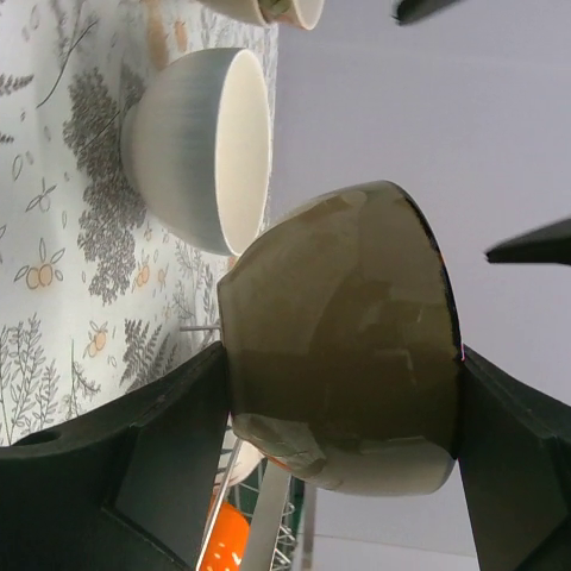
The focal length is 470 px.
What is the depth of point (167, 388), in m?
0.100
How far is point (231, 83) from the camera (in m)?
0.284
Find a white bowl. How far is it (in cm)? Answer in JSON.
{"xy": [196, 136], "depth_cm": 21.9}
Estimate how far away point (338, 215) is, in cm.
13.6
